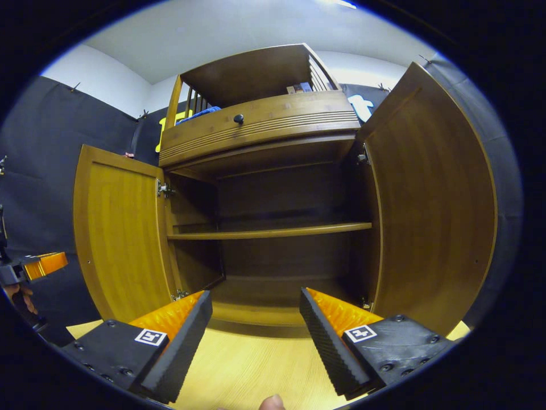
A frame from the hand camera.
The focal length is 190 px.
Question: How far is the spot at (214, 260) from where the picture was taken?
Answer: 70.4cm

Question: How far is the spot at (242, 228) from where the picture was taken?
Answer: 71.9cm

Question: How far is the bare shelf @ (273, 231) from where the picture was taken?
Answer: 41.2cm

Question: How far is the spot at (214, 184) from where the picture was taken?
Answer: 72.6cm

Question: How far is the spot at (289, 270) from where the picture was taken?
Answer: 72.0cm

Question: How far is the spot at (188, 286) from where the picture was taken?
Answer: 51.5cm

